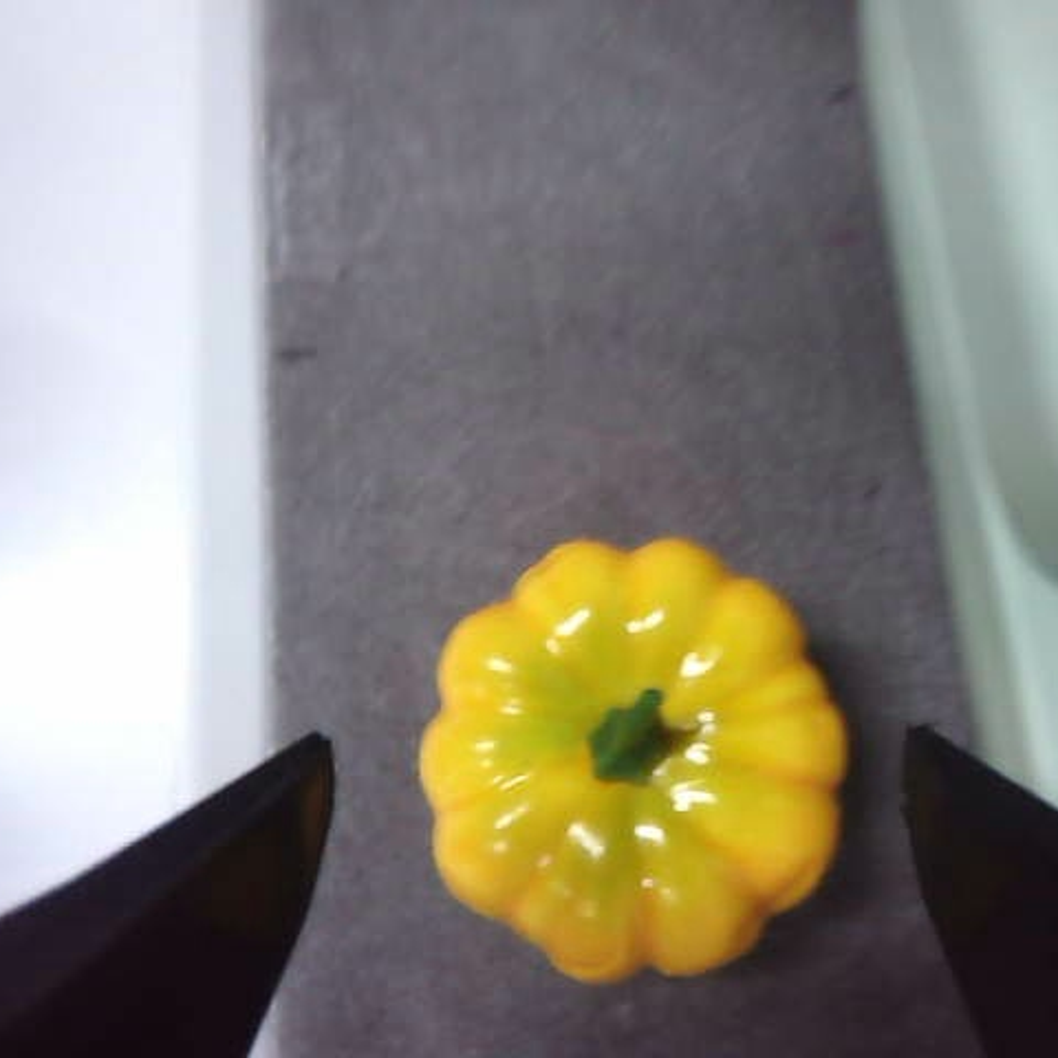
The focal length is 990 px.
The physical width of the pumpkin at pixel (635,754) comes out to seven centimetres.
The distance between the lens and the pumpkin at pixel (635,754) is sixteen centimetres.
